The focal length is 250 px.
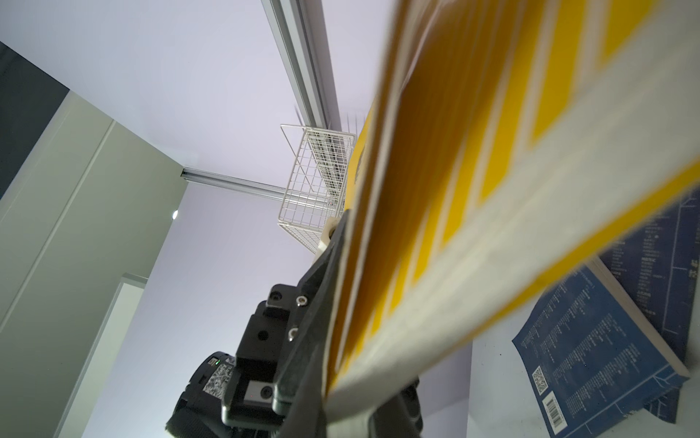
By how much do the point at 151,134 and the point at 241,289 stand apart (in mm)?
443

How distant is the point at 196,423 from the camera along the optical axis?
0.563 ft

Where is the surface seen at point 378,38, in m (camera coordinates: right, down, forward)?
(0.034, -0.170, 0.257)

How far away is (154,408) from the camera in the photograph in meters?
0.647

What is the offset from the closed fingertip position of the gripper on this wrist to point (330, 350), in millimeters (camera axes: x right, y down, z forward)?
(-4, -9, -15)

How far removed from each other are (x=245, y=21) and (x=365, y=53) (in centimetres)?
13.6

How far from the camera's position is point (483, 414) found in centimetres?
47.9

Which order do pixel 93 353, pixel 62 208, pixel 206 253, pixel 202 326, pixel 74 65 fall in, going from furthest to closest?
1. pixel 62 208
2. pixel 93 353
3. pixel 206 253
4. pixel 202 326
5. pixel 74 65

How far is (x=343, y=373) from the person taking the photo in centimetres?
7.3

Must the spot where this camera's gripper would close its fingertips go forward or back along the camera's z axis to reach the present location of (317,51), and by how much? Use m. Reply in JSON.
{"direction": "forward", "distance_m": 0.191}

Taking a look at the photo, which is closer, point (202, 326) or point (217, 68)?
point (217, 68)

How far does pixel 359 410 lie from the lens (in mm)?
68

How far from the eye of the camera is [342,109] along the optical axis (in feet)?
1.211

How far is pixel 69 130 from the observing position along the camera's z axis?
135.8 centimetres

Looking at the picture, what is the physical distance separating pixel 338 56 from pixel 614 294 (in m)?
0.368

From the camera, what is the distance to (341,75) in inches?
12.30

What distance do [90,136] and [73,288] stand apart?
0.825 metres

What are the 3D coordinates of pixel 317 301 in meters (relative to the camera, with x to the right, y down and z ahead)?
(-0.013, 0.037, 0.108)

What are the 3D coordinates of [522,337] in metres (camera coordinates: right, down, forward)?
(0.266, 0.177, 0.372)

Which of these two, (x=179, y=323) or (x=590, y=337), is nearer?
(x=590, y=337)

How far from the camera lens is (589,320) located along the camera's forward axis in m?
0.261

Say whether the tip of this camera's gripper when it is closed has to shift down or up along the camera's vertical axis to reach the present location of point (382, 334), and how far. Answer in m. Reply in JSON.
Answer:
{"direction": "up", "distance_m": 0.018}

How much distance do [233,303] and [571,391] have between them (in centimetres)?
71.3

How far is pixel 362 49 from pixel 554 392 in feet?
1.463

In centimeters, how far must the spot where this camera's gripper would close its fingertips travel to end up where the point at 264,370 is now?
6.7

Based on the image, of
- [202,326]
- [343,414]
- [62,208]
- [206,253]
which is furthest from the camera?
[62,208]
